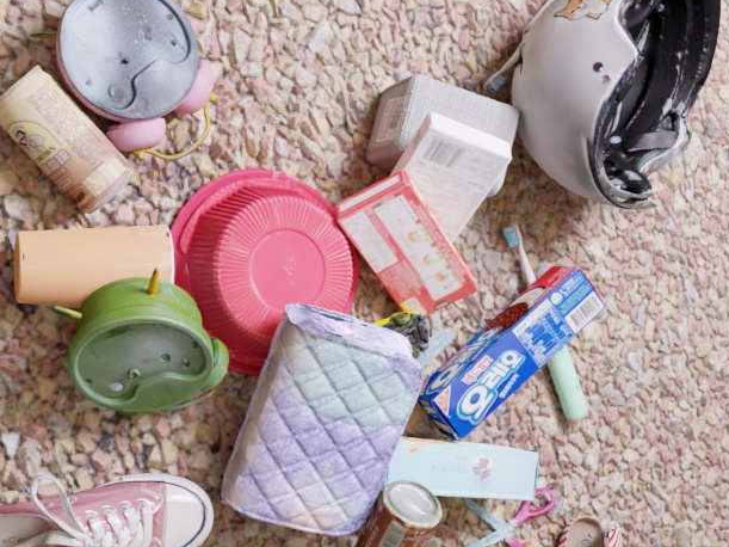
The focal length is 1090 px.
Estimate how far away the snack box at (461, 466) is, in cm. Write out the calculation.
Edge pixels: (388, 465), (536, 477)
Actual size across the view: about 14.6 cm
Apparent size = sqrt((536 - 388)^2 + (477 - 465)^2) = 148 px
Depth = focal length * actual size / apparent size = 1090 * 14.6 / 148 = 107.5 cm
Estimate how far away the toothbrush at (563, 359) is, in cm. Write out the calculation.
Edge pixels: (513, 224), (578, 421)
Actual size across the view: about 21.9 cm
Apparent size = sqrt((578 - 513)^2 + (421 - 224)^2) = 207 px
Depth = focal length * actual size / apparent size = 1090 * 21.9 / 207 = 115.3 cm
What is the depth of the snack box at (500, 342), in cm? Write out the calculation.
Edge pixels: (432, 421), (589, 280)
Actual size across the view: about 21.1 cm
Apparent size = sqrt((589 - 432)^2 + (421 - 280)^2) = 211 px
Depth = focal length * actual size / apparent size = 1090 * 21.1 / 211 = 109.0 cm
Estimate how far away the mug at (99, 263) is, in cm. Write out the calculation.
Edge pixels: (13, 272), (175, 262)
Actual size across the view: about 13.5 cm
Apparent size = sqrt((175 - 13)^2 + (272 - 262)^2) = 162 px
Depth = focal length * actual size / apparent size = 1090 * 13.5 / 162 = 90.8 cm
